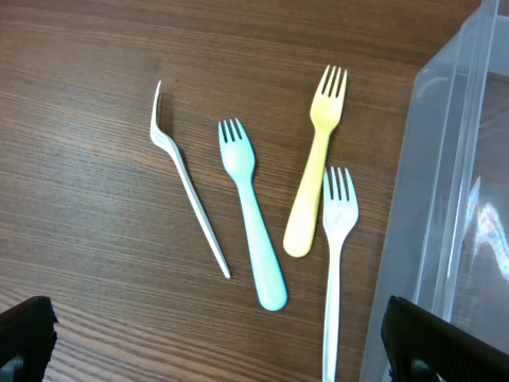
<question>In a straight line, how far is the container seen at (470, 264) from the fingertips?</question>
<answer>26.4cm, roughly.</answer>
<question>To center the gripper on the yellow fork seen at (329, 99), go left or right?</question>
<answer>Should be right.</answer>
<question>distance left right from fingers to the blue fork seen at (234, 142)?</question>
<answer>From here, 1.2cm to the right.</answer>
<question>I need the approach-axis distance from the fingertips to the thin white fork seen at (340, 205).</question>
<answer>Approximately 16.3cm.</answer>
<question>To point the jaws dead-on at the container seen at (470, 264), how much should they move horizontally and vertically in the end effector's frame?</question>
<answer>Shift 19.7cm to the right and 9.7cm down.</answer>
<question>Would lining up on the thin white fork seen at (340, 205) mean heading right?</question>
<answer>Yes</answer>
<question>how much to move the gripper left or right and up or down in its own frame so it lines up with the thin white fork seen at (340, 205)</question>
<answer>Move 9.3cm to the right and 5.3cm down.</answer>
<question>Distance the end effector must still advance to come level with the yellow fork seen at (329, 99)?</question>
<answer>22.2cm.</answer>
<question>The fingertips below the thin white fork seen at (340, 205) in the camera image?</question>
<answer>Yes.</answer>
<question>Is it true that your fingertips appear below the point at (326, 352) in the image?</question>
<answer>No.</answer>
